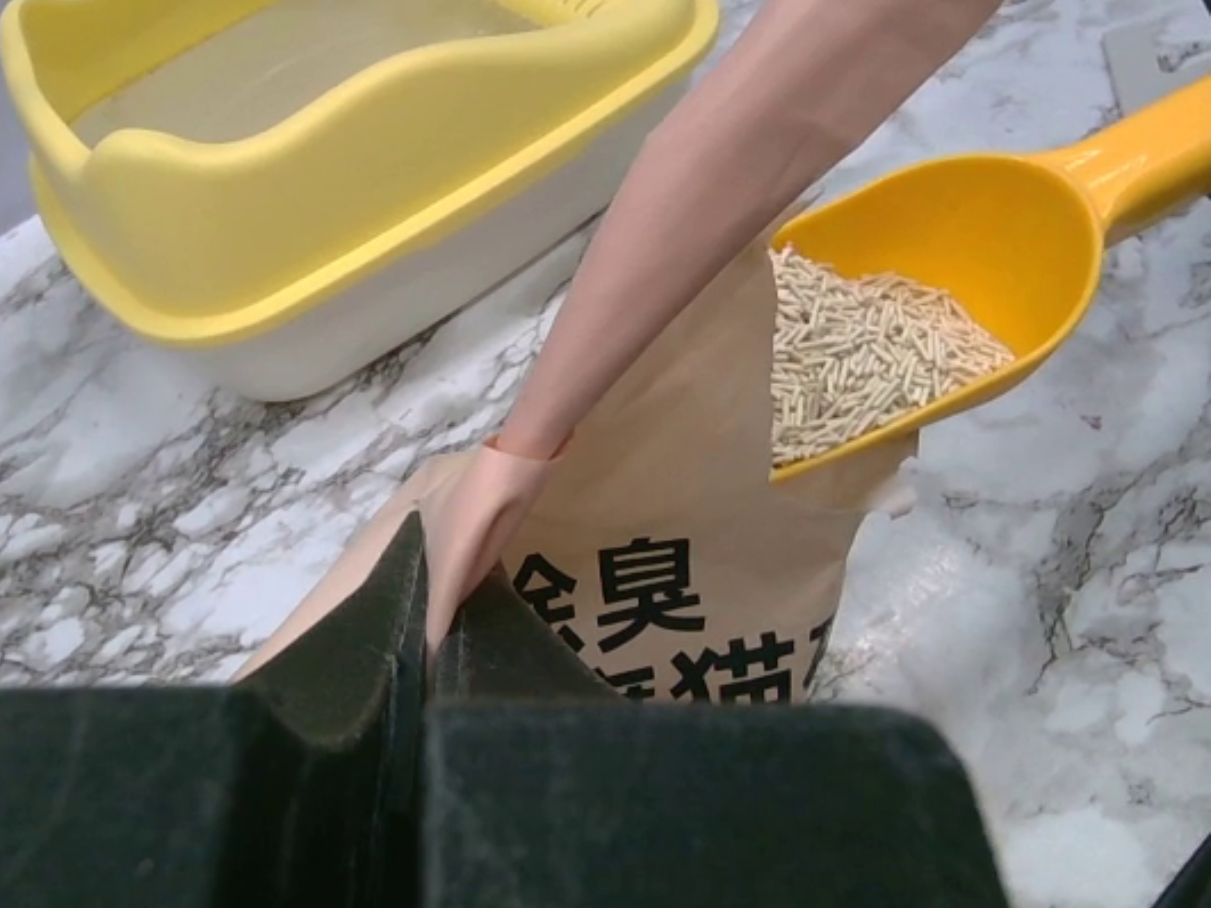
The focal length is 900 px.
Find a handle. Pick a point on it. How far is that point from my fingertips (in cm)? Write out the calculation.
Where the fingertips would meet: at (449, 539), depth ≈ 14.9 cm
Handle: at (1148, 163), depth ≈ 20.2 cm
Forward = object depth - fingertip depth = 20.2 - 14.9 = 5.3 cm
Right of the fingertips ≈ 15.7 cm
Down from the fingertips ≈ -7.9 cm
Total distance = √(forward² + right² + down²) = √(5.3² + 15.7² + (-7.9)²) = 18.4 cm
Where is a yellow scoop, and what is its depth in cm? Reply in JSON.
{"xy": [1011, 233], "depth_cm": 21.2}
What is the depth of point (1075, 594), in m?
0.332
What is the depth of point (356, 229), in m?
0.401
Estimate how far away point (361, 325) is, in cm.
43.8
